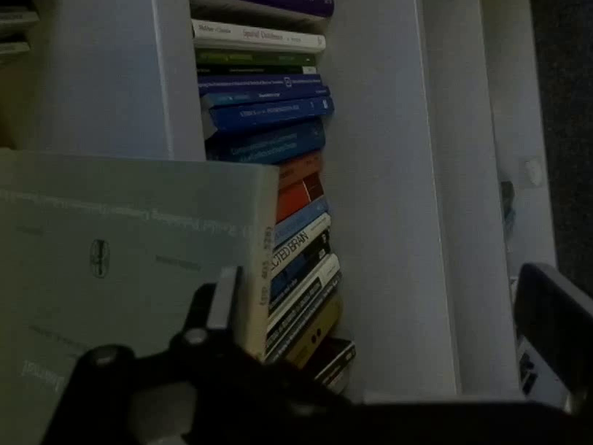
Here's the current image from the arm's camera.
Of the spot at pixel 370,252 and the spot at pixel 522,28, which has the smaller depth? The spot at pixel 370,252
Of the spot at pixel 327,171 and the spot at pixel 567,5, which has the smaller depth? The spot at pixel 327,171
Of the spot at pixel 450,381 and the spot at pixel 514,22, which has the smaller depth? The spot at pixel 450,381
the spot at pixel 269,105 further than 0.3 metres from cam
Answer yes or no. Yes
